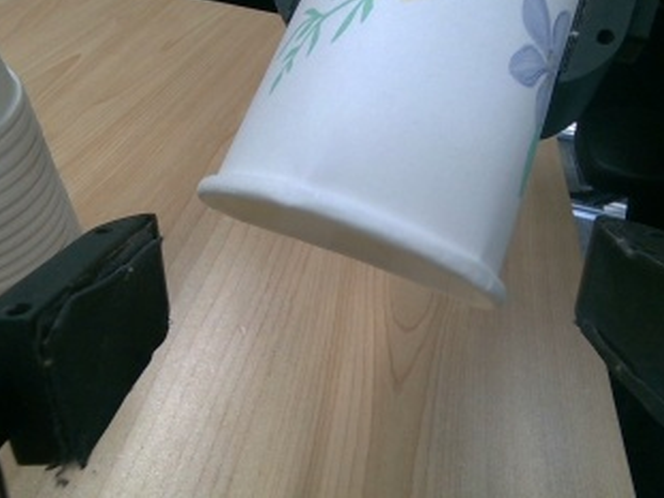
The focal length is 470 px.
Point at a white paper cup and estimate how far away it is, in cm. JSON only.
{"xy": [376, 165], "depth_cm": 6.4}
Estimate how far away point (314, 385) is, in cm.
20.0
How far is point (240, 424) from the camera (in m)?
0.185
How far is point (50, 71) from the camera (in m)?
0.342
